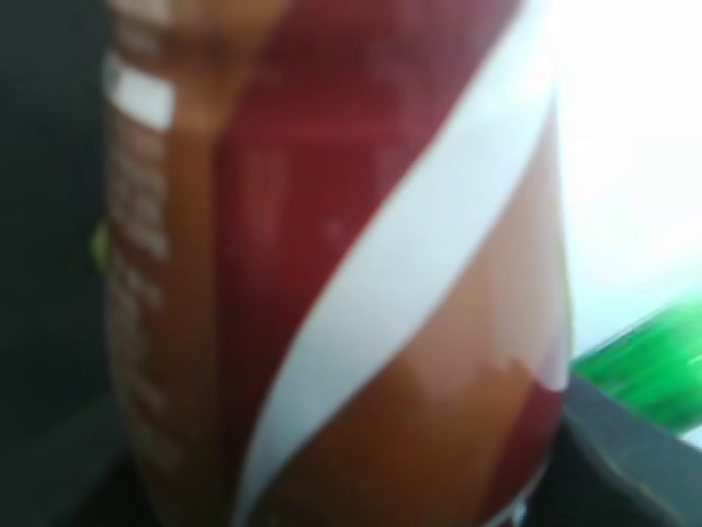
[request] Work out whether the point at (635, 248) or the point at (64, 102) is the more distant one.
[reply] The point at (635, 248).
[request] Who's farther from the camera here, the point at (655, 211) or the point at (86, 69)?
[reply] The point at (655, 211).
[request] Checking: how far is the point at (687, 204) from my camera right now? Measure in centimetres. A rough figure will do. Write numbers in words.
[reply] Thirty-nine centimetres.
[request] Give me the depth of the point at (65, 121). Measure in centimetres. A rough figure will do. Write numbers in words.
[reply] Twenty-seven centimetres.
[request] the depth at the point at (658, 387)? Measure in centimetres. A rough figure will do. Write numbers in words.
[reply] Twenty-seven centimetres.
